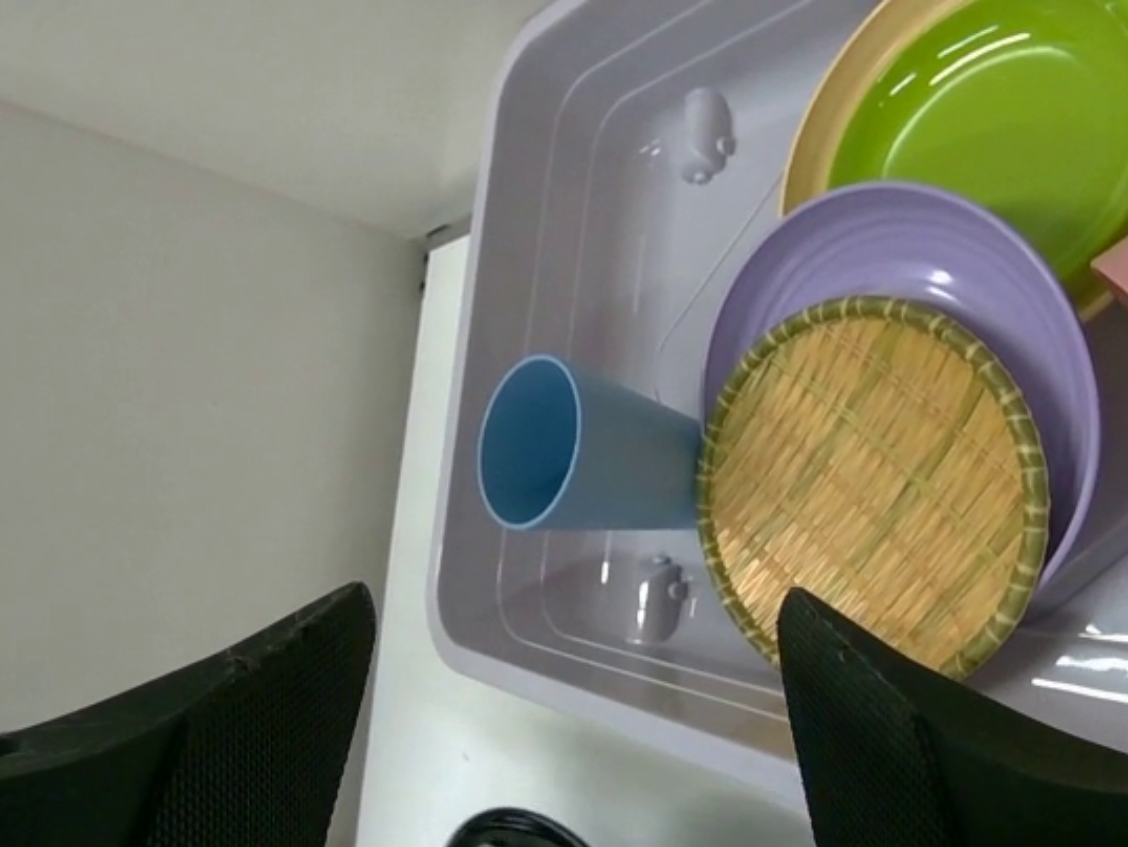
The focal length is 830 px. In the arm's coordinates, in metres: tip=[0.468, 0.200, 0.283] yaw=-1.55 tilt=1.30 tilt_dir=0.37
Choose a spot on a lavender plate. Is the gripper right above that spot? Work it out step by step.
Lavender plate: pixel (887, 240)
Spot straight below the gripper: (1125, 660)
Error right in the picture: about -0.043 m
Error up in the picture: about 0.172 m
Picture right, in the arm's axes = (cos(yaw), sin(yaw)) = (cos(-1.55), sin(-1.55)) = (0.021, -1.000)
Picture up, in the arm's axes = (-sin(yaw), cos(yaw)) = (1.000, 0.021)
Move = error right * picture right + error up * picture up = -0.043 * (0.021, -1.000) + 0.172 * (1.000, 0.021) = (0.171, 0.047) m
New position = tip + move = (0.468, 0.200) + (0.171, 0.047) = (0.639, 0.247) m
Length of the move = sqrt(0.171^2 + 0.047^2) = 0.177 m
Lined up (within 0.02 m)? 0.177 >= 0.02, so no
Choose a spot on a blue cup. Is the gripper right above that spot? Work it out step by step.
Blue cup: pixel (579, 451)
Spot straight below the gripper: (1125, 660)
Error right in the picture: about -0.164 m
Error up in the picture: about 0.094 m
Picture right, in the arm's axes = (cos(yaw), sin(yaw)) = (cos(-1.55), sin(-1.55)) = (0.021, -1.000)
Picture up, in the arm's axes = (-sin(yaw), cos(yaw)) = (1.000, 0.021)
Move = error right * picture right + error up * picture up = -0.164 * (0.021, -1.000) + 0.094 * (1.000, 0.021) = (0.091, 0.166) m
New position = tip + move = (0.468, 0.200) + (0.091, 0.166) = (0.559, 0.366) m
Length of the move = sqrt(0.091^2 + 0.166^2) = 0.189 m
Lined up (within 0.02 m)? 0.189 >= 0.02, so no
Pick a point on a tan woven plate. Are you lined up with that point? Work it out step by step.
Tan woven plate: pixel (873, 476)
Spot straight below the gripper: (1125, 660)
Error right in the picture: about -0.077 m
Error up in the picture: about 0.082 m
Picture right, in the arm's axes = (cos(yaw), sin(yaw)) = (cos(-1.55), sin(-1.55)) = (0.021, -1.000)
Picture up, in the arm's axes = (-sin(yaw), cos(yaw)) = (1.000, 0.021)
Move = error right * picture right + error up * picture up = -0.077 * (0.021, -1.000) + 0.082 * (1.000, 0.021) = (0.080, 0.079) m
New position = tip + move = (0.468, 0.200) + (0.080, 0.079) = (0.548, 0.279) m
Length of the move = sqrt(0.080^2 + 0.079^2) = 0.112 m
Lined up (within 0.02 m)? 0.112 >= 0.02, so no
